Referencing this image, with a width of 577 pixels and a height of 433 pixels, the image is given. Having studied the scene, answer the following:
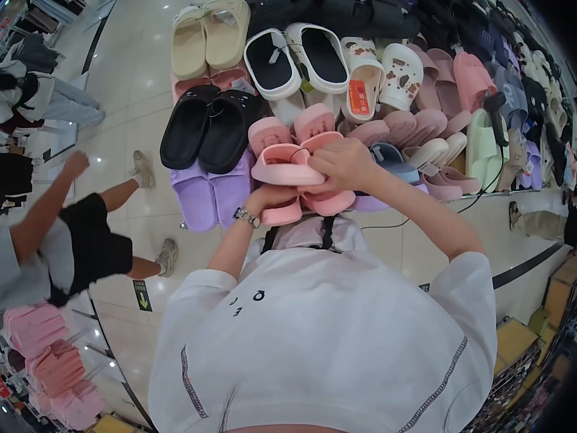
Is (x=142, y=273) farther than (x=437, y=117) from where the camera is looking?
Yes

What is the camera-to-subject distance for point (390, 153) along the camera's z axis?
53.8 centimetres

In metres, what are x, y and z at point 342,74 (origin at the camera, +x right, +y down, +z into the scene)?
(0.121, -0.297, 0.388)

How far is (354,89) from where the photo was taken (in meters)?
0.469

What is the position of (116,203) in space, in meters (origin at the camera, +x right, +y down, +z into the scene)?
(-0.949, -0.077, 0.961)

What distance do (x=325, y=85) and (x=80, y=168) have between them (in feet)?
2.630

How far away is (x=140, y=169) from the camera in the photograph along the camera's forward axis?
1.215 metres

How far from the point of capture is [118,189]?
0.981 metres

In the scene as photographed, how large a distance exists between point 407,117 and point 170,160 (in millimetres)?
509

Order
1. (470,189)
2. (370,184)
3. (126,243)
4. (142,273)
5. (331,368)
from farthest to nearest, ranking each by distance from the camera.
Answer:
1. (142,273)
2. (126,243)
3. (470,189)
4. (370,184)
5. (331,368)

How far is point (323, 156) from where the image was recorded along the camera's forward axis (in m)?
0.295

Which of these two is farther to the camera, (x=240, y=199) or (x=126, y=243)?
(x=126, y=243)

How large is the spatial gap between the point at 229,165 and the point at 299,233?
20.0 centimetres

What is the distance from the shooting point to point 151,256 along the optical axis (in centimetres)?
125.8

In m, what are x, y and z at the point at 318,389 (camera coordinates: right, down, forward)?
(0.027, 0.132, 0.131)

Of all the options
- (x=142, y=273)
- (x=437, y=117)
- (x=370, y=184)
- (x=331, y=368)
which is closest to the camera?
(x=331, y=368)

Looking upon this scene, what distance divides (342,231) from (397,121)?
0.271m

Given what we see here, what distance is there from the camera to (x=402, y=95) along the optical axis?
41.7 cm

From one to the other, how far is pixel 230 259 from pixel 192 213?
7.26 inches

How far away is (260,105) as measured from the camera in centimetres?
46.8

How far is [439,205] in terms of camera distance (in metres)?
0.290

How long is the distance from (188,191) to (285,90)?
0.313 metres
